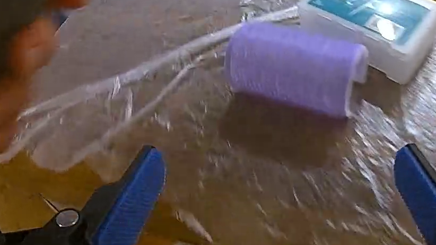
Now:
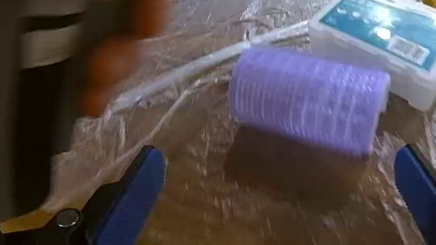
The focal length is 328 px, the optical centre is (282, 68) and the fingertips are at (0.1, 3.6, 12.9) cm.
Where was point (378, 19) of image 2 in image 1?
[361, 1]
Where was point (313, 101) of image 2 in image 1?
[298, 73]
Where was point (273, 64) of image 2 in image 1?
[264, 41]
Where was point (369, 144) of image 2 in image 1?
[347, 109]
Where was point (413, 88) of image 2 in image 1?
[389, 61]
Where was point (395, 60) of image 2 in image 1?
[373, 35]
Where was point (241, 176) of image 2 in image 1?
[233, 136]
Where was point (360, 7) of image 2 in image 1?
out of view
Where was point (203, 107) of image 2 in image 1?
[203, 78]
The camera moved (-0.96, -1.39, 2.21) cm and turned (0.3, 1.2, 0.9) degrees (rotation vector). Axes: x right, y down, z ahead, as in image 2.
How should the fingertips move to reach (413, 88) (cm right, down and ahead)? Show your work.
Match in image 1: (389, 61)
Lens distortion: too large to triangulate
Depth ≈ 15.6 cm
Right of the camera ≈ 6.7 cm
Down from the camera ≈ 1.0 cm
From the fingertips = (right, down, depth) - fingertips = (6.7, 1.0, 15.6) - (0.1, 3.6, 12.9) = (6.6, -2.6, 2.7) cm
Between the fingers? no
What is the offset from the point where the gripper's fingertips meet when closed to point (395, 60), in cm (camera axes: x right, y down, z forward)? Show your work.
Match in image 1: (373, 35)
Lens distortion: small
Without the rotation = (373, 35) rotated by (-0.3, -1.2, -0.9) degrees = (365, 36)
Shift in x = 365 - 395 = -30 px
Pixels from centre = 365 - 282 = 83 px
Depth = (focal length × move right - pixels from centre × move ahead) / shift = (328 × (-0.96) - 83 × 2.21) / (-30) = (-314.88 - 183.43) / (-30) = -498.31 / (-30) = 16.6 cm
Right of the camera ≈ 6.0 cm
Down from the camera ≈ -0.4 cm
From the fingertips = (right, down, depth) - fingertips = (6.0, -0.4, 16.6) - (0.1, 3.6, 12.9) = (5.9, -4.0, 3.7) cm
Between the fingers? no
